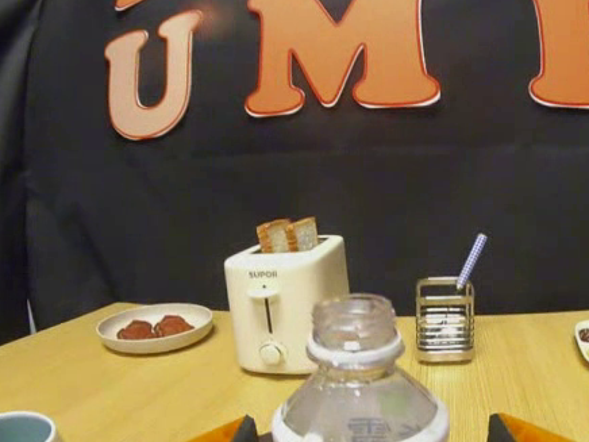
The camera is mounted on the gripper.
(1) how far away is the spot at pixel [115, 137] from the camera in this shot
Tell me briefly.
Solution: It's roughly 92.6 cm from the lens.
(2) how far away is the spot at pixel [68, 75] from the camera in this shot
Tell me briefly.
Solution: It's roughly 99.7 cm from the lens.
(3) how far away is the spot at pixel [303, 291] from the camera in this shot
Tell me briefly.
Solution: It's roughly 49.8 cm from the lens.
